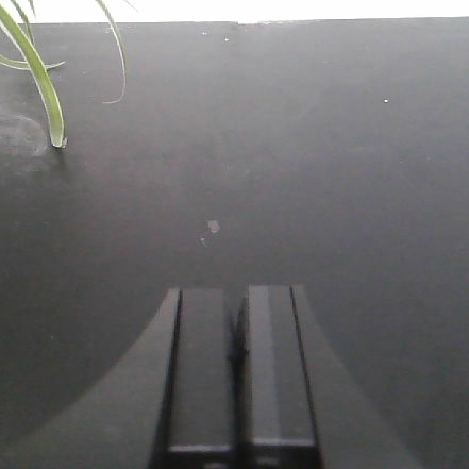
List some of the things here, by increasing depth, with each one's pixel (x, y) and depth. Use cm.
black plastic object: [350, 432]; 7.3 cm
black plastic object: [201, 422]; 8.1 cm
black plastic object: [277, 412]; 8.1 cm

